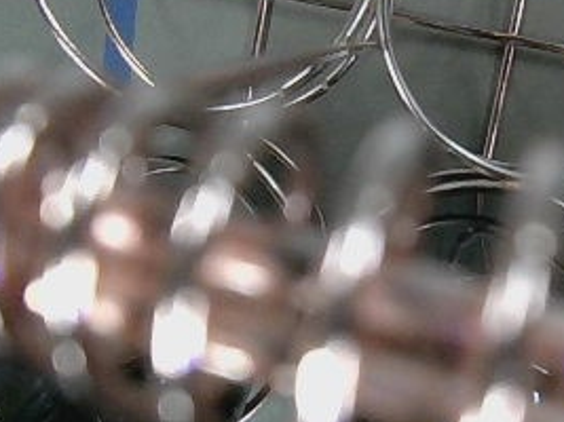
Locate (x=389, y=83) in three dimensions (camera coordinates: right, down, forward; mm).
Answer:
(38, -45, 343)

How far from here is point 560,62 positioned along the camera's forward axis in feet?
1.096

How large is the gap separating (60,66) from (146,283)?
23.6cm

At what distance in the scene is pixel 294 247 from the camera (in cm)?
14.1

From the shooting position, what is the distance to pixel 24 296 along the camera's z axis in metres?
0.151

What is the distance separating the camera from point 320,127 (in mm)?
348

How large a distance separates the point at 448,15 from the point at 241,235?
0.217 meters

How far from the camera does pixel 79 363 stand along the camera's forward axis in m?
0.153

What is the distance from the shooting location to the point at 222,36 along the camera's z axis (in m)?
0.351

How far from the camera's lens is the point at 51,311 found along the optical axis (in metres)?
0.147

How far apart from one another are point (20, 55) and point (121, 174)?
22.6cm

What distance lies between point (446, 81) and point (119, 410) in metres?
0.211

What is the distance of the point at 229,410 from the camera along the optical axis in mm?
167

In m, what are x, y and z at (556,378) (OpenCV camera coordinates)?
(0.035, 0.022, 0.122)

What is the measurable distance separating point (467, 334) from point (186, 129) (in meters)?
0.226

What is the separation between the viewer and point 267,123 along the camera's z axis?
1.109 feet

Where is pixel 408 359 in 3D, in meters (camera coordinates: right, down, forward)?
(0.017, 0.020, 0.129)

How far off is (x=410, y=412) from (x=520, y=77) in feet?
0.755
